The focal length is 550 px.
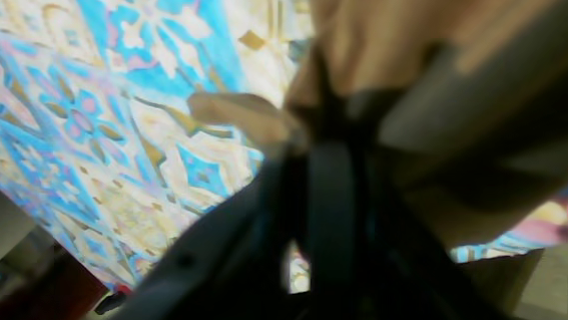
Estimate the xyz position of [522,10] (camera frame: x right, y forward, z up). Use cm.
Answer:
(4.5, 10.2, 2.8)

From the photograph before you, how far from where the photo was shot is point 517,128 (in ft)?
0.38

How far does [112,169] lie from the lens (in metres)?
0.35

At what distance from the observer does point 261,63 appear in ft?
0.67

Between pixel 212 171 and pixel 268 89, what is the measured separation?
0.08 metres

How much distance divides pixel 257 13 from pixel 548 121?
10.7 cm

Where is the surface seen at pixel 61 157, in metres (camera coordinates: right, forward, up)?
(-0.153, 0.391, 0.000)

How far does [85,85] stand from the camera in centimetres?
30.0

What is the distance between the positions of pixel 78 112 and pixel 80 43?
0.06 meters

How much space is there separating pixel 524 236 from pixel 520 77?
8.6 centimetres

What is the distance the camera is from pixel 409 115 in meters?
0.12

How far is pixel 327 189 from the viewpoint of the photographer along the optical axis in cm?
9.7

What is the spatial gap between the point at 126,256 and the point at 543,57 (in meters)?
0.41

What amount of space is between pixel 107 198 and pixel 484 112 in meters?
0.33

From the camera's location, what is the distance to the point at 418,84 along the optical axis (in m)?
0.12

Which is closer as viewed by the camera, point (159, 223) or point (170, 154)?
point (170, 154)

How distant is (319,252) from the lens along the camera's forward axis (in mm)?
93

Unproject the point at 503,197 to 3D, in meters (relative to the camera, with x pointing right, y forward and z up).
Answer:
(0.053, 0.129, -0.009)

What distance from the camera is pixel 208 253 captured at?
86mm
